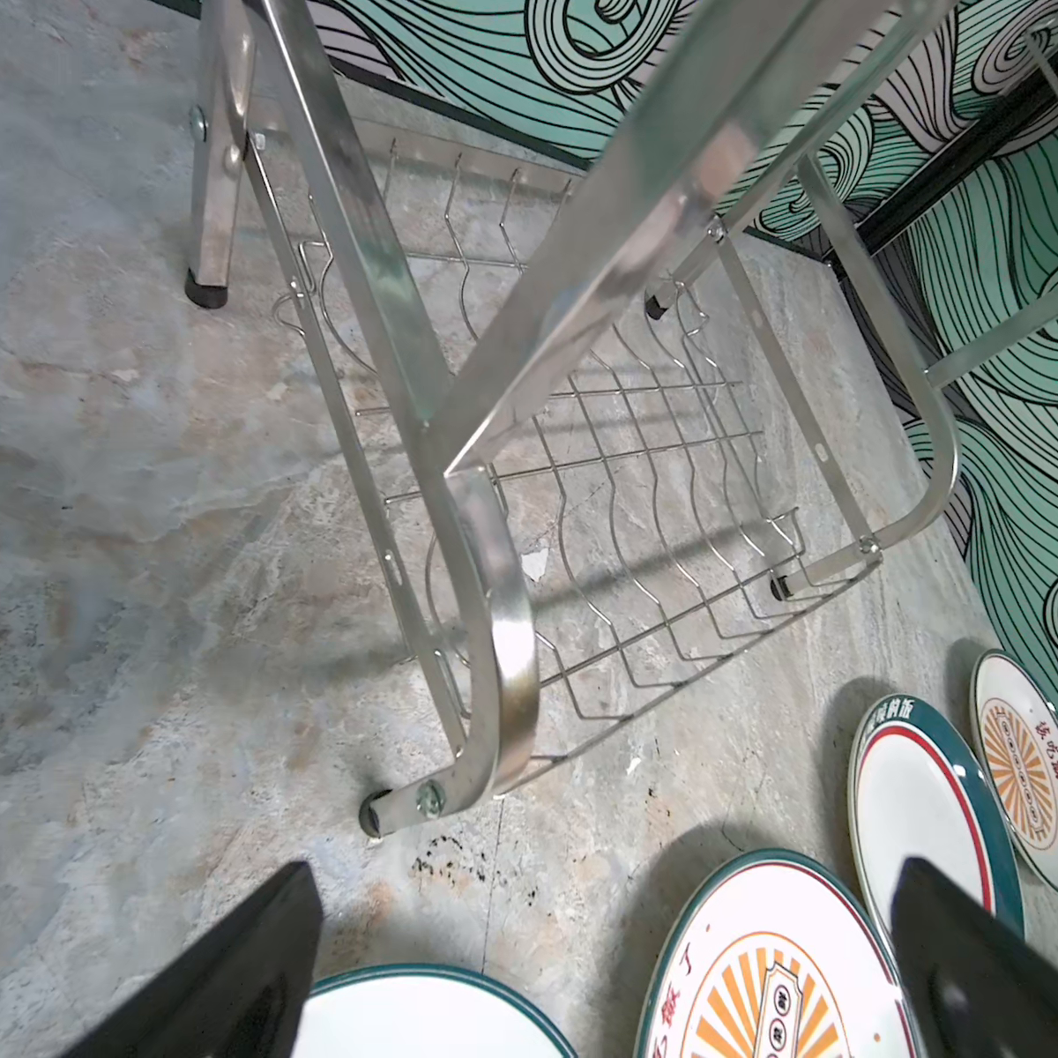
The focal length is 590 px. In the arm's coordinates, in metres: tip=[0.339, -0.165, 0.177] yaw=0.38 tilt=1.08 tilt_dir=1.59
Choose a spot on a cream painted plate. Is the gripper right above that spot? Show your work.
Cream painted plate: pixel (403, 1011)
Going straight down, the gripper lands at: (344, 894)
Gap right in the image ≈ 0.021 m
Gap up in the image ≈ -0.033 m
Image right, in the arm's axes = (cos(yaw), sin(yaw)) = (cos(0.38), sin(0.38)) = (0.929, 0.371)
Image up, in the arm's axes = (-sin(yaw), cos(yaw)) = (-0.371, 0.929)
Move = gap right · image right + gap up · image up = 0.021 · (0.929, 0.371) + (-0.033) · (-0.371, 0.929) = (0.032, -0.023) m
Goal = tip + move = (0.339, -0.165) + (0.032, -0.023) = (0.371, -0.188) m
Length of the move = √(0.032² + (-0.023)²) = 0.039 m
Lined up (within 0.02 m)? 0.039 ≥ 0.02, so no
